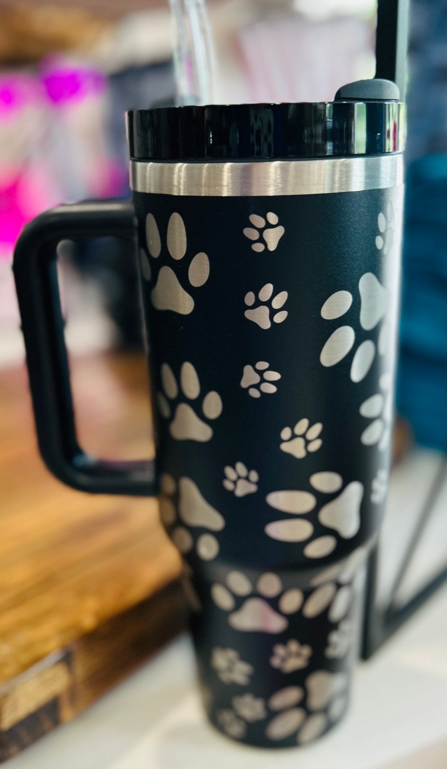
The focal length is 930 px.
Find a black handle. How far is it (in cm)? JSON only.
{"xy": [55, 347], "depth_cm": 38.2}
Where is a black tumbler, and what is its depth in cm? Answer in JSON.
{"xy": [254, 383], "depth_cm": 34.8}
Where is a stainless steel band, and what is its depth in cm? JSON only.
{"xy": [268, 176], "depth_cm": 32.5}
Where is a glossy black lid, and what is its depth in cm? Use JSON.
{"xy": [268, 131], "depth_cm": 32.1}
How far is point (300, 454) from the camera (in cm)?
35.7
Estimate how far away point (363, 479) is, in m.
0.38
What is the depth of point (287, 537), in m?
0.37
